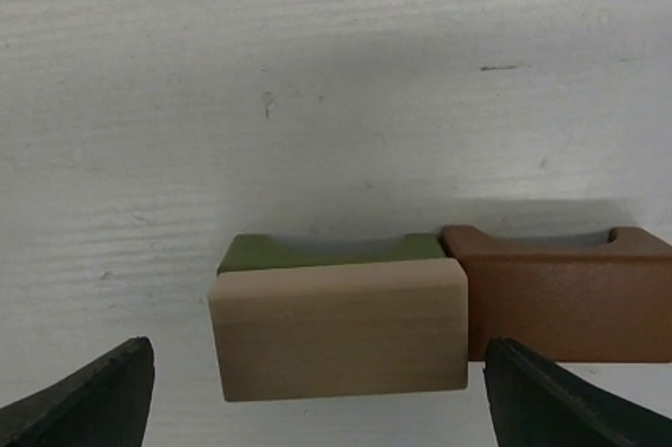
If a robot asked for the rightmost of the green block located at column 250, row 251 and the tan block located at column 353, row 327 picked the green block located at column 250, row 251, did it make a mistake?
yes
After img = np.flipud(img), which side of the green block located at column 250, row 251 is the tan block located at column 353, row 327 on, left or right?
right
